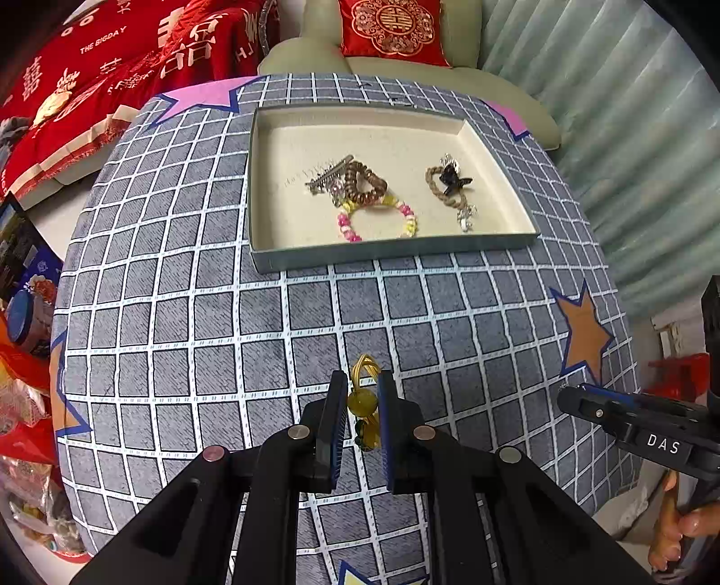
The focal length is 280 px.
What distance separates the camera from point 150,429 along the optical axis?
6.01 inches

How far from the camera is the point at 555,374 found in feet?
0.774

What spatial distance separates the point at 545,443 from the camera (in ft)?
0.684

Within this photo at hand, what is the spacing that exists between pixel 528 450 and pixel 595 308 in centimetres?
23.0

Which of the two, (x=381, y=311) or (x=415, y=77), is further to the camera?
(x=415, y=77)

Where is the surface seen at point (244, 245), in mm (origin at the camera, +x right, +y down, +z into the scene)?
(-102, -53, 219)

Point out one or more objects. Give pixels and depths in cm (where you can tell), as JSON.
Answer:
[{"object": "brown coil tie", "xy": [363, 182]}, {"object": "beige tray", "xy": [279, 263], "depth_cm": 20.5}, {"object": "braided band", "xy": [450, 182]}, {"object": "pink-yellow bead bracelet", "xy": [378, 221]}, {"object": "metal comb clip", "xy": [326, 176], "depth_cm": 24.8}]

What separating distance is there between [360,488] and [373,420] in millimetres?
93

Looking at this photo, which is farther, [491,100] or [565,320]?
[491,100]

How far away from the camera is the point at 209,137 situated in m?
0.259

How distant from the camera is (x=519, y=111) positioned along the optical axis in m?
0.629

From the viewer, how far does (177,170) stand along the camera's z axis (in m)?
0.234

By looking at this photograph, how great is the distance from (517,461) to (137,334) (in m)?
0.259

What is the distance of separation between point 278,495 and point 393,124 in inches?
15.44

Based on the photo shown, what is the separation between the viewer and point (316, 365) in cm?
19.8

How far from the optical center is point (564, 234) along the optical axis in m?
0.322

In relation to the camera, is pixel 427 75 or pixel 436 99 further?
pixel 427 75

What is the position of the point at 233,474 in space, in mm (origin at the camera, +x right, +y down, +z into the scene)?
(-38, 49, 65)
